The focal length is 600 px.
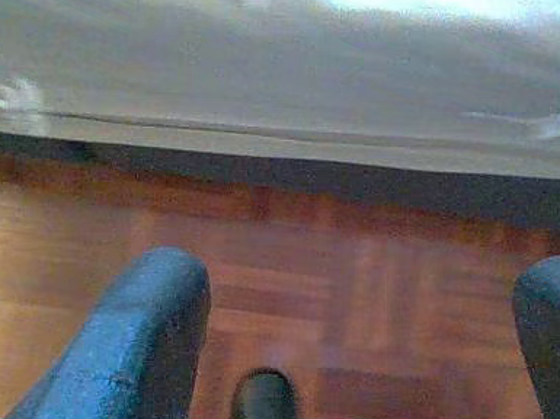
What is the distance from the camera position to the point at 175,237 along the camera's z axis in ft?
2.19

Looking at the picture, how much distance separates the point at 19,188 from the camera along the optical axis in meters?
0.67

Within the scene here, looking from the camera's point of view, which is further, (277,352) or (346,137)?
(277,352)

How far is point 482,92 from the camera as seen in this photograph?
0.30 meters

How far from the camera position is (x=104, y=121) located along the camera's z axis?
0.41 meters

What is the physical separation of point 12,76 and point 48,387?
0.37 m

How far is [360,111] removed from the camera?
337 mm

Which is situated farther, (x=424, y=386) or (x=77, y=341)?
(x=424, y=386)

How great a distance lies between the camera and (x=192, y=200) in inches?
26.36

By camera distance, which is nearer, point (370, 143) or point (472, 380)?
point (370, 143)

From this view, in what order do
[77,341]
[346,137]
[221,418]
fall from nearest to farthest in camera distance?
[77,341]
[346,137]
[221,418]

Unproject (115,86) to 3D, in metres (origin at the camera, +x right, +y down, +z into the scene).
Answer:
(-0.099, -0.074, 0.370)

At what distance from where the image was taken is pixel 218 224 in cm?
66.3

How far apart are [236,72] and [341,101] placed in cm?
5.9

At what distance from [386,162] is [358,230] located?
0.28 metres

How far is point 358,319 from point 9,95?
16.71 inches

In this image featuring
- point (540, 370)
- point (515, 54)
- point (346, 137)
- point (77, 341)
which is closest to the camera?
point (77, 341)

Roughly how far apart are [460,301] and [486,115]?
0.39 metres

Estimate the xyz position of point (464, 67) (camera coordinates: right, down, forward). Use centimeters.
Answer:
(9.2, -7.0, 29.1)

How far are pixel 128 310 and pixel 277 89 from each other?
0.874 ft

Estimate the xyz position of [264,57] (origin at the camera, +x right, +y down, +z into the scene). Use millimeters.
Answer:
(-7, -77, 305)

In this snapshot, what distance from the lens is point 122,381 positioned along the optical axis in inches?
2.50

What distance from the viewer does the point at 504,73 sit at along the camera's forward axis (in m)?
0.29
